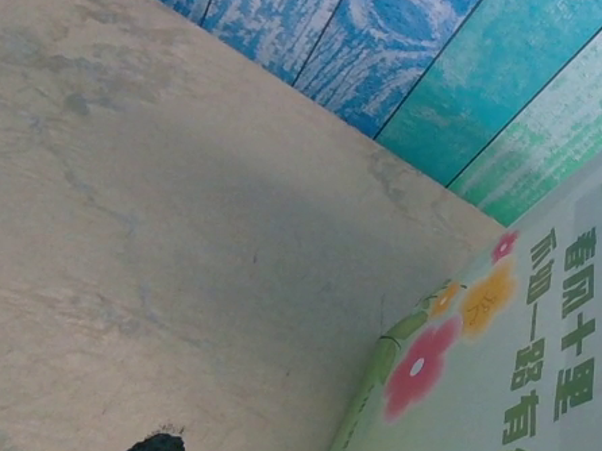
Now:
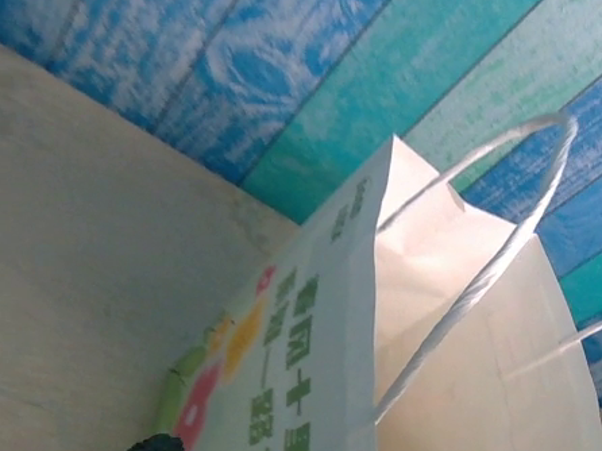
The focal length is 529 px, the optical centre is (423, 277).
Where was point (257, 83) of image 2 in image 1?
[398, 26]
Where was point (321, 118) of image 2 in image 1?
[463, 62]
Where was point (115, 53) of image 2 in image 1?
[260, 3]
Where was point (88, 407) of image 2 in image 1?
[240, 350]
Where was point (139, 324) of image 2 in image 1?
[285, 273]
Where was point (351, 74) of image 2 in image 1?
[498, 10]
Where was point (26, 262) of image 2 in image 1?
[184, 207]
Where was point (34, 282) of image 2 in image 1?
[191, 227]
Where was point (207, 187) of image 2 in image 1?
[345, 139]
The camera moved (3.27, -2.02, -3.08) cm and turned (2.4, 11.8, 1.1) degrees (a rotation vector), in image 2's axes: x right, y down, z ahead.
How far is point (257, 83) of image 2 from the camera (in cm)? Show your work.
Match in image 1: (398, 26)
Lens distortion: small
Corrected for the turn = (398, 26) rotated by (-2.4, -11.8, -1.1) degrees = (283, 47)
Parallax in y = 47 - 83 = -36 px
Pixels from centre = 47 - 277 = -230 px
Depth = (focal length × move down - pixels from centre × move ahead) / parallax = (529 × (-2.02) - (-230) × (-3.08)) / (-36) = (-1068.58 - 708.4) / (-36) = -1776.98 / (-36) = 49.4 cm
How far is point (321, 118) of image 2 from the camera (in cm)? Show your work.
Match in image 1: (463, 62)
Lens distortion: small
Corrected for the turn = (463, 62) rotated by (-2.4, -11.8, -1.1) degrees = (350, 86)
Parallax in y = 86 - 118 = -32 px
Pixels from centre = 86 - 277 = -191 px
Depth = (focal length × move down - pixels from centre × move ahead) / parallax = (529 × (-2.02) - (-191) × (-3.08)) / (-32) = (-1068.58 - 588.28) / (-32) = -1656.86 / (-32) = 51.8 cm
